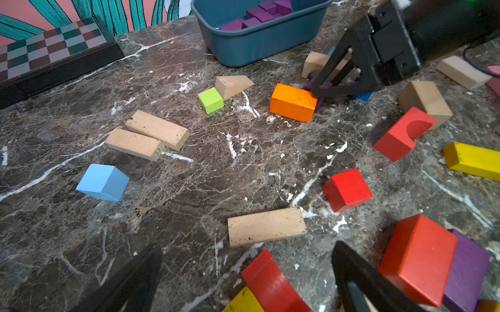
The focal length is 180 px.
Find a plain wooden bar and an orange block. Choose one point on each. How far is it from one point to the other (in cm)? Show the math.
Plain wooden bar: at (276, 224), depth: about 17.2 cm
Orange block: at (292, 101), depth: about 23.5 cm
Difference across the image: about 13.5 cm
Depth difference = 23.5 - 17.2 = 6.3 cm
Straight-line distance = sqrt(difference across the image^2 + depth difference^2) = sqrt(13.5^2 + 6.3^2) = 14.9 cm
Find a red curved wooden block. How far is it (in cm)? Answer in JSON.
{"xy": [396, 144], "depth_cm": 20.2}
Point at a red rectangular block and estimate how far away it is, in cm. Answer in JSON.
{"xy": [415, 264], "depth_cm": 13.9}
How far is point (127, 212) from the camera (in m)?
0.199
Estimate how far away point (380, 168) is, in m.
0.212
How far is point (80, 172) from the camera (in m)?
0.227
